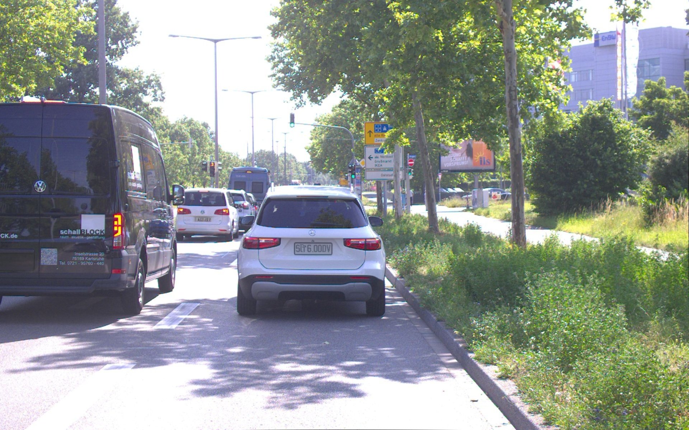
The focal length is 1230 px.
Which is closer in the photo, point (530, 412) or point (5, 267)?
point (530, 412)

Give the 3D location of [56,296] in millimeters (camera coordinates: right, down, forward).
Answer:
(-3137, 938, 13505)

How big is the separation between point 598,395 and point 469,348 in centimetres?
398

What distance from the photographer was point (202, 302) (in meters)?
17.1

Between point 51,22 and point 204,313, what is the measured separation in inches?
1515

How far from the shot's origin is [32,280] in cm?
1365

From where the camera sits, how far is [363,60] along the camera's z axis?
169 feet

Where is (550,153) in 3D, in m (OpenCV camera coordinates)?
(8.93, -2.45, 52.67)

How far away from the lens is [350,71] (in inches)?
2079

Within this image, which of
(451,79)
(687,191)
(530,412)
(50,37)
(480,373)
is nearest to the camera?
(530,412)

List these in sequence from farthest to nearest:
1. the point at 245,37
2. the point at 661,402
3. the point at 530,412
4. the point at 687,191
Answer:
the point at 245,37 > the point at 687,191 > the point at 530,412 > the point at 661,402

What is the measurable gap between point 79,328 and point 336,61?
37.7 meters

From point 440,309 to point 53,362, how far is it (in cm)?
518

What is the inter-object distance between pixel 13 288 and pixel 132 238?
141cm

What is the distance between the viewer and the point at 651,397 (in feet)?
21.2

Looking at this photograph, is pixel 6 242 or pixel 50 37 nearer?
pixel 6 242

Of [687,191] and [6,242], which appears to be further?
[687,191]

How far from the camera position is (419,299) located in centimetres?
1708

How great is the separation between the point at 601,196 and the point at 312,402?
4420 centimetres

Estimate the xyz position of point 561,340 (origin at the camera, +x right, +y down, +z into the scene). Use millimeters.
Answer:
(1565, 925, 8771)

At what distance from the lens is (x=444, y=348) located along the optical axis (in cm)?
1232

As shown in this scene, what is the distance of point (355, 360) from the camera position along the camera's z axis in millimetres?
11362

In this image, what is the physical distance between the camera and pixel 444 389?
9742 millimetres
